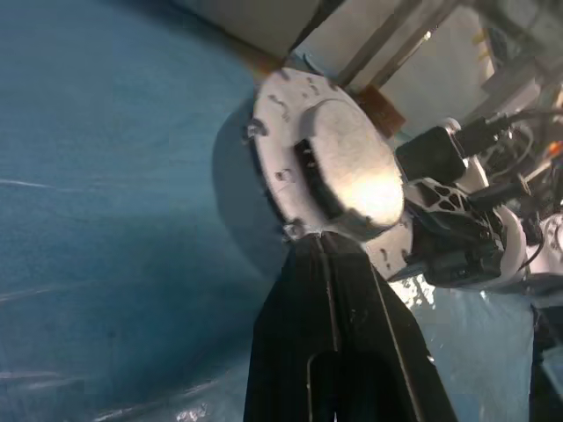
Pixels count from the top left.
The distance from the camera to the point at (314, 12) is 0.649 metres.
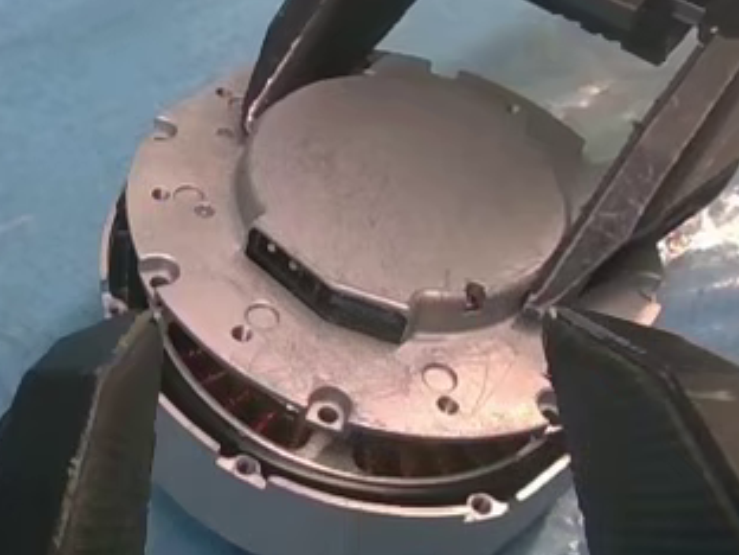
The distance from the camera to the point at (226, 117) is 0.165 metres.
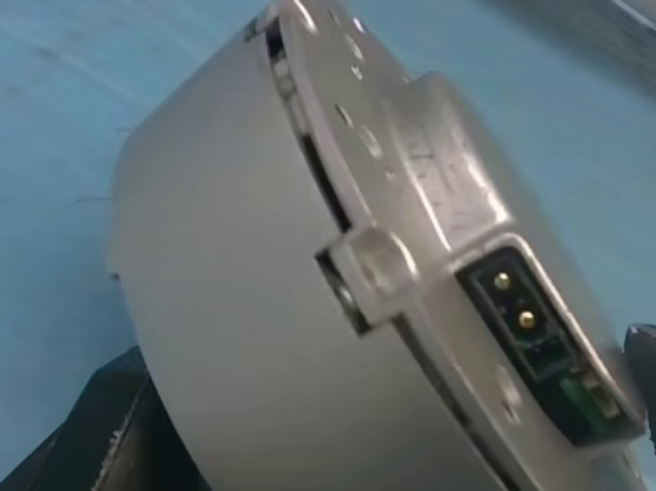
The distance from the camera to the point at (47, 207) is 0.123 metres.
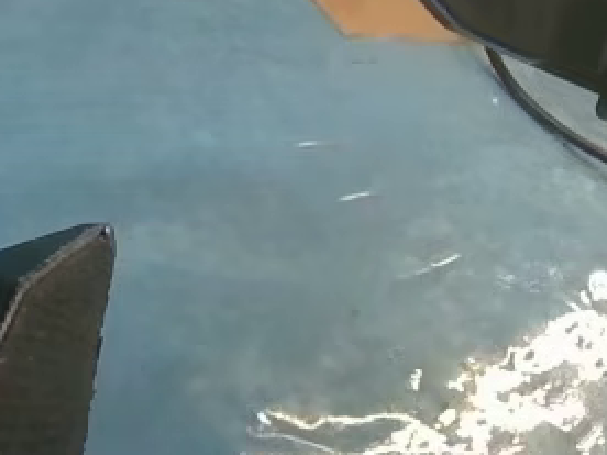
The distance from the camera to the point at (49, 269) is 0.084 metres.
